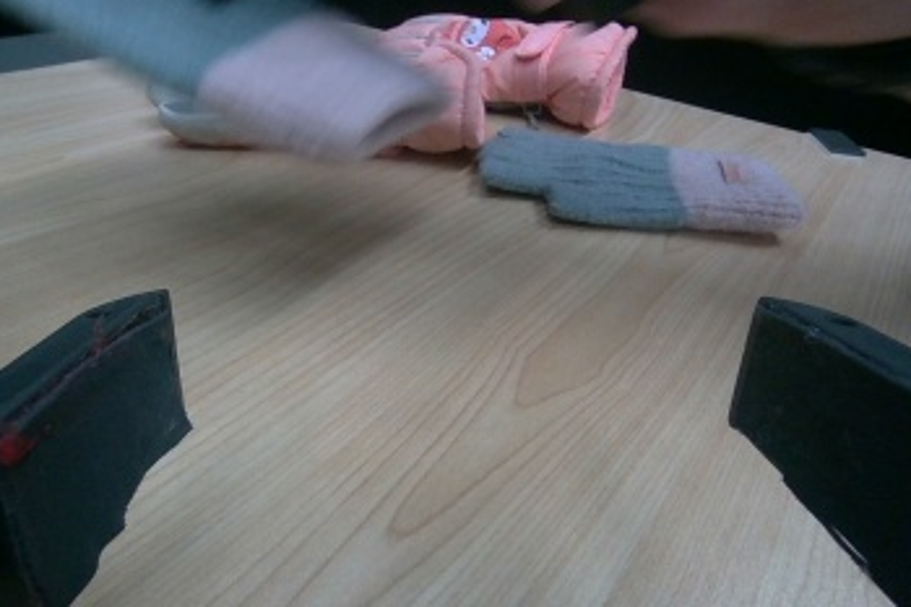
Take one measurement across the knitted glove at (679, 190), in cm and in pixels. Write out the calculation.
Actual size ≈ 15.8 cm
Edges: (479, 167), (802, 205)
Size in pixels = √((802 - 479)² + (205 - 167)²) = 325 px
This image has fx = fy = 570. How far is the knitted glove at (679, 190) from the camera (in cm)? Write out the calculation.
Depth = focal length · actual size / size in pixels = 570 · 15.8 / 325 = 27.7 cm
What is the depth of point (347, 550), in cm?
13.5
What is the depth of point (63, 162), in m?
0.305
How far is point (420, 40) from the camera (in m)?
0.402
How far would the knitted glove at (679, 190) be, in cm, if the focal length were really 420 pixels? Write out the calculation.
Depth = focal length · actual size / size in pixels = 420 · 15.8 / 325 = 20.4 cm
